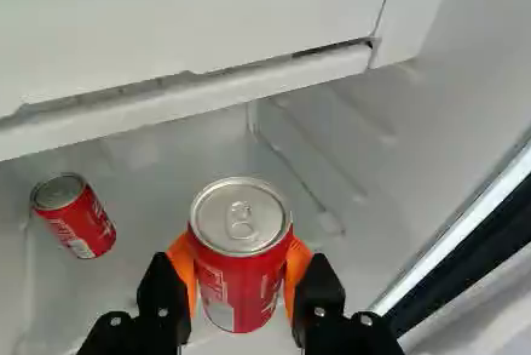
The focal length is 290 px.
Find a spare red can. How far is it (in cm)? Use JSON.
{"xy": [75, 218], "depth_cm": 30.9}
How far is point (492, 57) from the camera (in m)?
0.178
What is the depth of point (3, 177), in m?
0.364
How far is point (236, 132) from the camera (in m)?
0.534
